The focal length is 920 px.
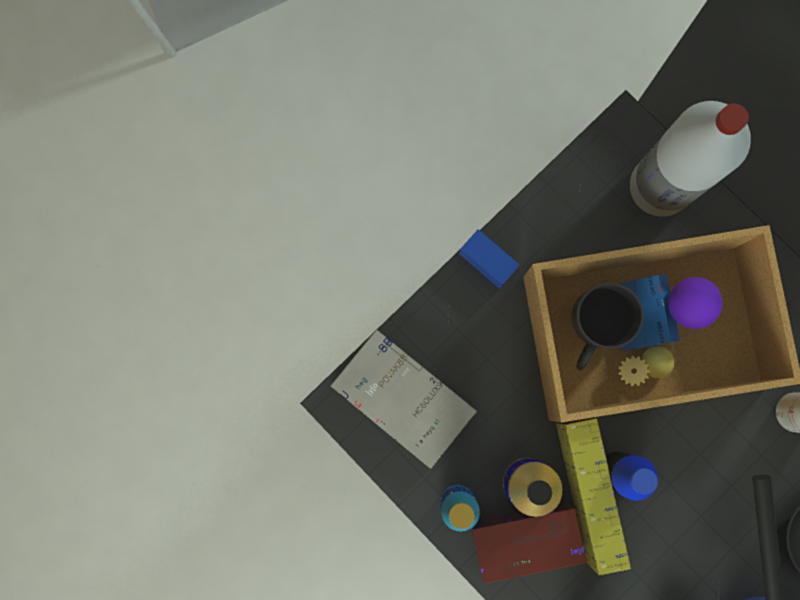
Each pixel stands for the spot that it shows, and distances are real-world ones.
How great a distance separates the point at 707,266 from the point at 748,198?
1.592 feet

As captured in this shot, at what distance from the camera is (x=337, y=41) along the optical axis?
2.01 m

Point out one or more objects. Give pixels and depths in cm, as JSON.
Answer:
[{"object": "ball", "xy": [695, 303], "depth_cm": 116.2}, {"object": "mug", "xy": [606, 319], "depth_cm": 122.8}]

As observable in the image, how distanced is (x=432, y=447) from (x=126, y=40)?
1281 millimetres

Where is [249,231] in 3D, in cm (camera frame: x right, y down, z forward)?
(-32.1, -14.6, 196.7)

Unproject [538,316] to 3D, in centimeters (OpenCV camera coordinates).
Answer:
(17.9, 2.1, 119.0)

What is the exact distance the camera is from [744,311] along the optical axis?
126.3 cm

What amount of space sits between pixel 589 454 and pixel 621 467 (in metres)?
0.05

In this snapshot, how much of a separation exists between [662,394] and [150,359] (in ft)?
3.67

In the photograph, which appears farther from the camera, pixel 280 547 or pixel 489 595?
pixel 280 547

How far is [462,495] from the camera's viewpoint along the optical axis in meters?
1.14

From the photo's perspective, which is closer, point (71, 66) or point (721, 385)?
point (721, 385)

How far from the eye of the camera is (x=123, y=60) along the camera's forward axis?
201.8 cm

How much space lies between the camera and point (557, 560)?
116.7 centimetres

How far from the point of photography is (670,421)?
1.25 m

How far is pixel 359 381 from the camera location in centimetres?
123.4

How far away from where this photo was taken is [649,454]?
49.16 inches

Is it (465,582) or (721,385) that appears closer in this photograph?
(721,385)
